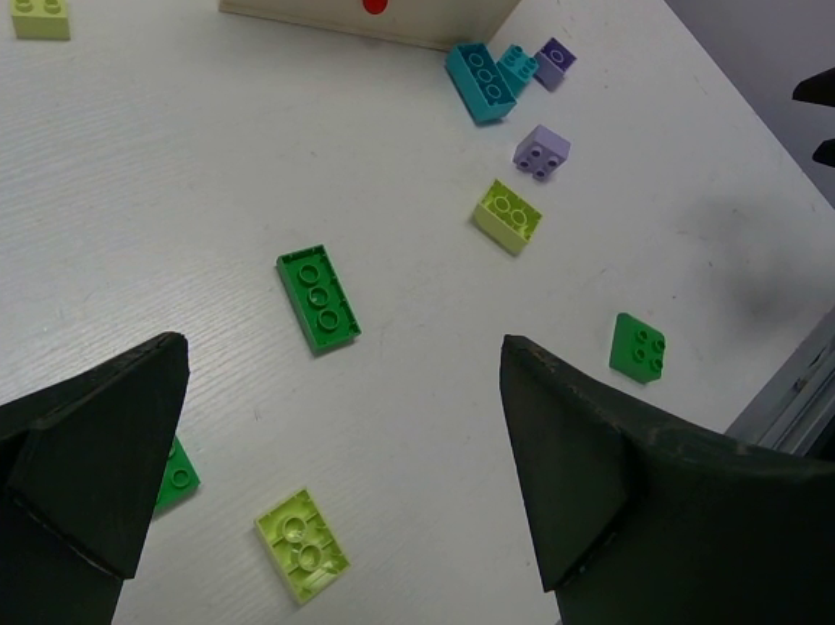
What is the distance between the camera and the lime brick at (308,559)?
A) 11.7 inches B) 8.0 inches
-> A
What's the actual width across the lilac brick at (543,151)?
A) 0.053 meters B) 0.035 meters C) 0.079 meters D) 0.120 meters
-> B
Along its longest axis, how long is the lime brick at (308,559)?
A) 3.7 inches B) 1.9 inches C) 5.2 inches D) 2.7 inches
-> B
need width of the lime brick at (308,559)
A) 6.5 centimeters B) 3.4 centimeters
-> B
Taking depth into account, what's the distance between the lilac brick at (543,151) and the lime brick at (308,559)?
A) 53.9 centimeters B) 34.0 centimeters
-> B
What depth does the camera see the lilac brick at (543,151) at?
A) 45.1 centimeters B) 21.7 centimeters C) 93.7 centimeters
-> A
